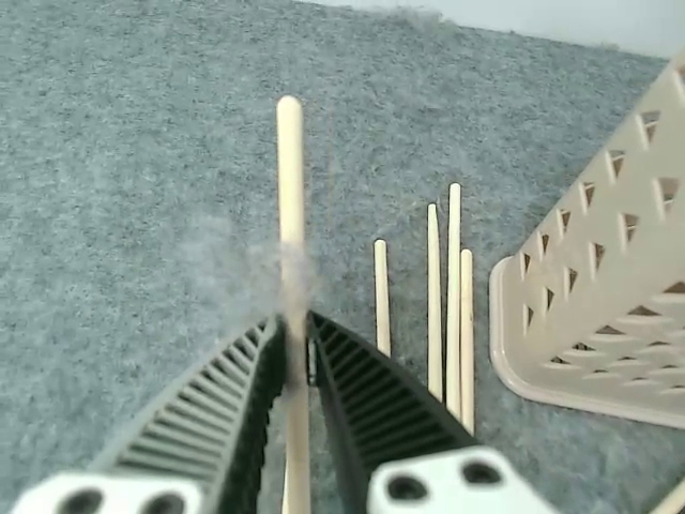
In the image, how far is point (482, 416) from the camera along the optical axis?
0.219 meters

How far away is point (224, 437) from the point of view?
3.41 inches

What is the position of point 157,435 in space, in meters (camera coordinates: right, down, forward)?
(-0.032, 0.032, 0.087)

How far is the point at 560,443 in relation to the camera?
21.8cm

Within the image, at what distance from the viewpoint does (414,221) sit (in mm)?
266

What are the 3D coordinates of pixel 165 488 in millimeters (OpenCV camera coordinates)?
(-25, 34, 72)

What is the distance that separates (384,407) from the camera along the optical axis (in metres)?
0.098

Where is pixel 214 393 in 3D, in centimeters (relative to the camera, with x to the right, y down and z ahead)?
(-2.4, 2.8, 9.8)

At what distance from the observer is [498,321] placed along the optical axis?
238mm

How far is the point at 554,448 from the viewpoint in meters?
0.217

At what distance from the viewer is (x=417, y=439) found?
8.8 cm

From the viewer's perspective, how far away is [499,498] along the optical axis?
7.0cm
